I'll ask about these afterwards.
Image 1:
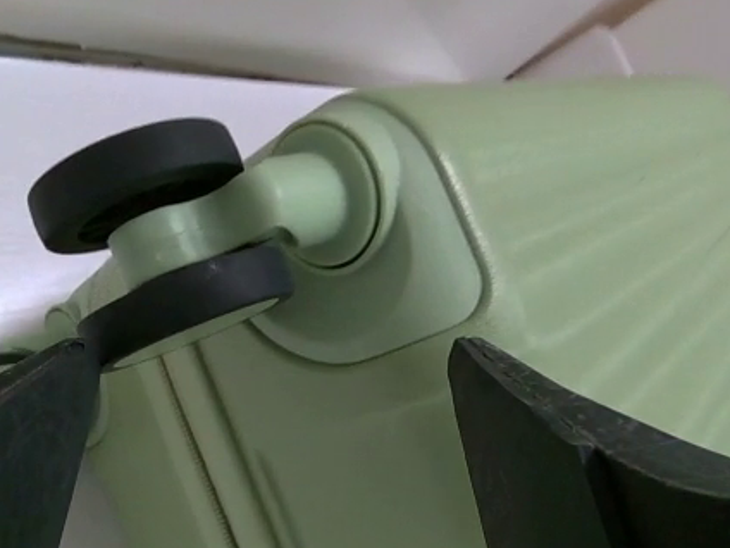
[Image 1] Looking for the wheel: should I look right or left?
left
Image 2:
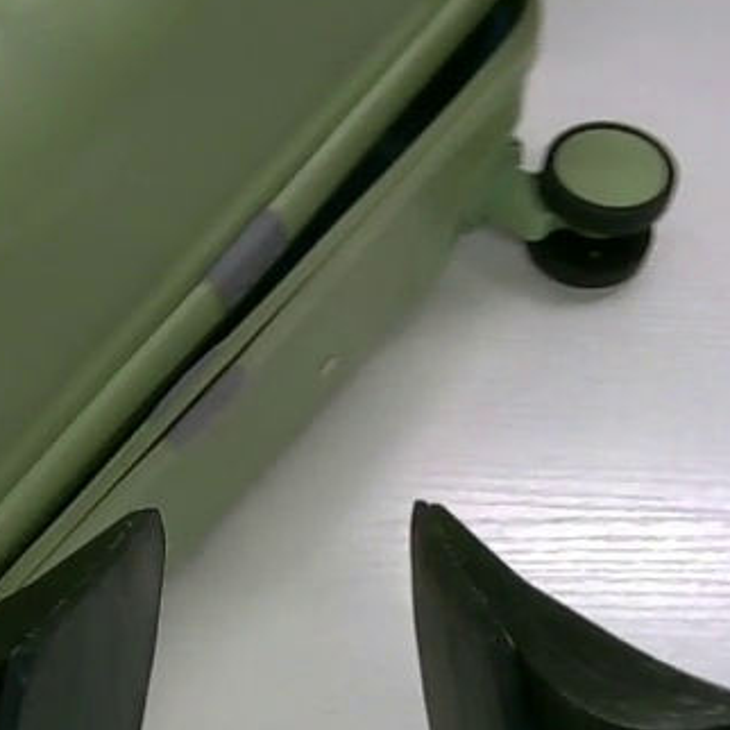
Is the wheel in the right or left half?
right
